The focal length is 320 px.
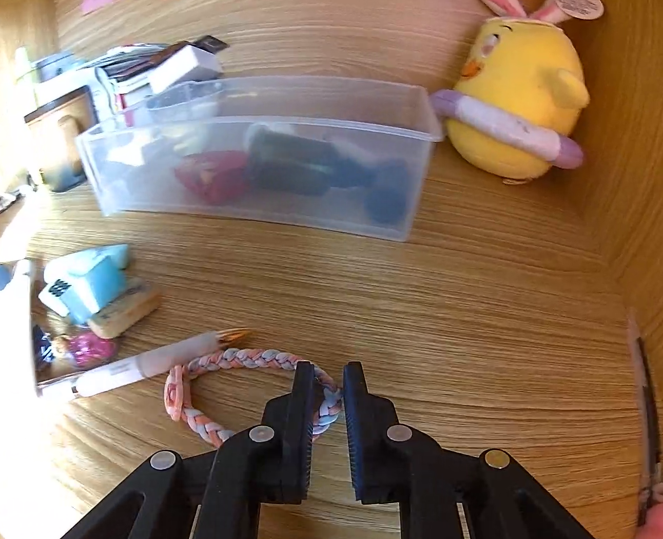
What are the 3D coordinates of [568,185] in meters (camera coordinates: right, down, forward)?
(0.260, -0.098, 0.269)

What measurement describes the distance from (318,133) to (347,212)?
0.177 feet

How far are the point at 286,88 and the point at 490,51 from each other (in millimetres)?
200

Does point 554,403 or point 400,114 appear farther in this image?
point 400,114

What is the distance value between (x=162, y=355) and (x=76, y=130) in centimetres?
28.2

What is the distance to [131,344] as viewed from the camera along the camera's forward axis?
0.451 ft

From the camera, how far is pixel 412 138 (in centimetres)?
14.7

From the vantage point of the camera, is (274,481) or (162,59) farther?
(162,59)

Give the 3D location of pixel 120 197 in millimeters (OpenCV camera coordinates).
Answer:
(-174, -64, 217)

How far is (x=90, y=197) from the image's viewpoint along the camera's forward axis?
0.851ft

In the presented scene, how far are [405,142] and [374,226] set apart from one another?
6.0 centimetres

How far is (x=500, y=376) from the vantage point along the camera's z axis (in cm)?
13.0

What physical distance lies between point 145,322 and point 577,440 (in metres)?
0.230

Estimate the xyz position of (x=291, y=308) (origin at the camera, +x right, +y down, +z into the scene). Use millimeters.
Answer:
(-20, 20, 159)

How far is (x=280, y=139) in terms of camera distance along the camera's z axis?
16.3 centimetres

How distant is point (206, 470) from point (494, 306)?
6.35 inches

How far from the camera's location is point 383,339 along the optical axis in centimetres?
14.6

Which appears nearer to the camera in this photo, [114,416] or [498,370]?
[114,416]

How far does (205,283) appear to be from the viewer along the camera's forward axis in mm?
171

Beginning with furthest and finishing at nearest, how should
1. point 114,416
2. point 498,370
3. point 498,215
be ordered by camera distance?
point 498,215, point 498,370, point 114,416

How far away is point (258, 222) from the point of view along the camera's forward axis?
0.213 metres

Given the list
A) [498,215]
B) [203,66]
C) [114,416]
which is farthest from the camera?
[203,66]

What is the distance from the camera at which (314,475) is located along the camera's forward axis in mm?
99
